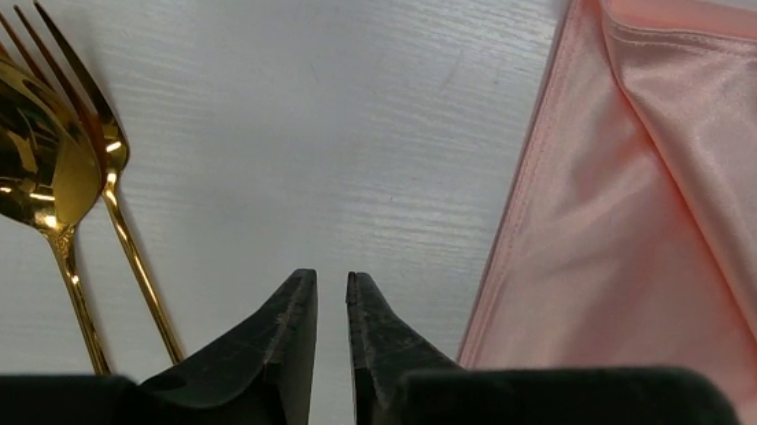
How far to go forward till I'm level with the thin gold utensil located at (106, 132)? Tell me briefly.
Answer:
52 mm from the fingertips.
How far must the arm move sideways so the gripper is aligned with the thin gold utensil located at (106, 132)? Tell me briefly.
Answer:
75 mm left, roughly.
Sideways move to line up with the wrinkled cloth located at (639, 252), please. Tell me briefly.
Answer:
Probably 131 mm right.
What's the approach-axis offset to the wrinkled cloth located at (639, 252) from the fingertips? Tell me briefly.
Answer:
About 54 mm.
